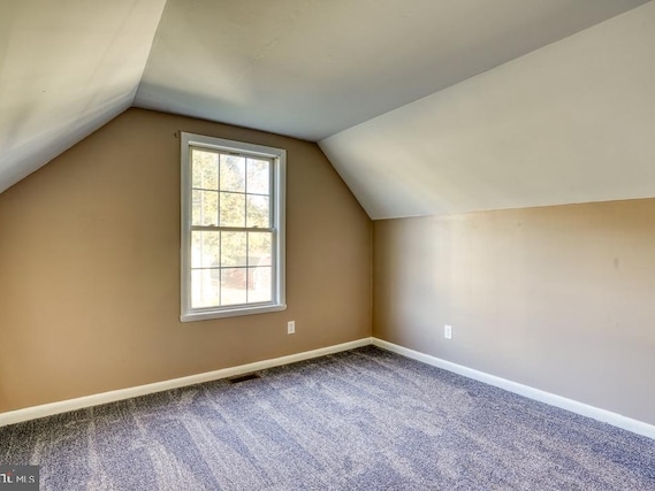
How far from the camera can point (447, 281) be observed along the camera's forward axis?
361cm

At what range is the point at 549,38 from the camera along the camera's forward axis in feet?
6.12

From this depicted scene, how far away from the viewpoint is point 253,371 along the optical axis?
3.48 metres

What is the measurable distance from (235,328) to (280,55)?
7.77 ft

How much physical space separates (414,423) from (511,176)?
1949 millimetres

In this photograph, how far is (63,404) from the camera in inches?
105

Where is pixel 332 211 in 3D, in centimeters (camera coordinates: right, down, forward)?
(5, -38, 408)

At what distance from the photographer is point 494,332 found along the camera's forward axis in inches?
127

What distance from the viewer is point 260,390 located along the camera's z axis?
3063 millimetres

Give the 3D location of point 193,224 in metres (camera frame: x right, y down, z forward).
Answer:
(-1.18, -0.18, 3.24)

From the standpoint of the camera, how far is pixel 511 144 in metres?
2.57

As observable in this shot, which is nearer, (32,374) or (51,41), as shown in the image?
(51,41)

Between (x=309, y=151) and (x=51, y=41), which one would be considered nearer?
(x=51, y=41)

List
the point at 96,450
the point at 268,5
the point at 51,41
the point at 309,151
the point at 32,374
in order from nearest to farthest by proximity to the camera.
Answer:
the point at 51,41 < the point at 268,5 < the point at 96,450 < the point at 32,374 < the point at 309,151

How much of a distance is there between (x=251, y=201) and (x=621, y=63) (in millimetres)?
2851

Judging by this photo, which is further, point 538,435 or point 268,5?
point 538,435

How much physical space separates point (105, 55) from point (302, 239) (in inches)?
96.7

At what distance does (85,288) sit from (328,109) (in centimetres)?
230

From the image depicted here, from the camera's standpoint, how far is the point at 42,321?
8.56 ft

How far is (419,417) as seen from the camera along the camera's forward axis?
102 inches

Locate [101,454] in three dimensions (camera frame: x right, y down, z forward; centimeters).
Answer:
(-131, 121, 213)

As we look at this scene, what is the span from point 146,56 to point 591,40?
2327mm

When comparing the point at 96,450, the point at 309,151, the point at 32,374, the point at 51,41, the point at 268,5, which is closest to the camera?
the point at 51,41
